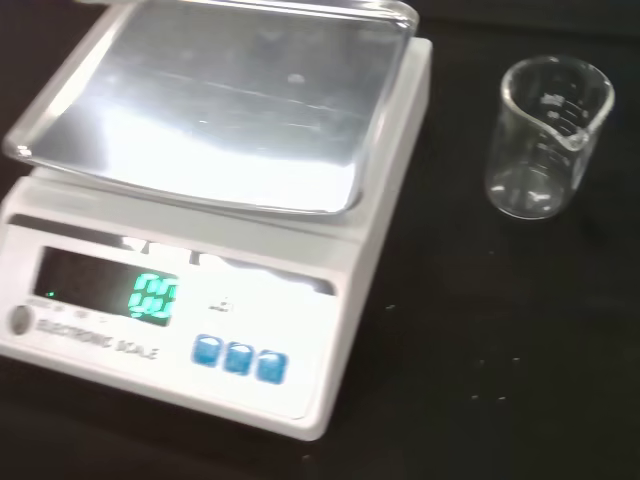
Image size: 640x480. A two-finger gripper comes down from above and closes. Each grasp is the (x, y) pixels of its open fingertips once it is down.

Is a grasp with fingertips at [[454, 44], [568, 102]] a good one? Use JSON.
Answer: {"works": false, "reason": "finger_hits_object"}

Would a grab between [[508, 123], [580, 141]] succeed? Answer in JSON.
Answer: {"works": false, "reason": "too_narrow"}

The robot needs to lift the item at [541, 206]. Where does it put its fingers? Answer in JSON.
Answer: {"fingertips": [[474, 116], [617, 149]]}

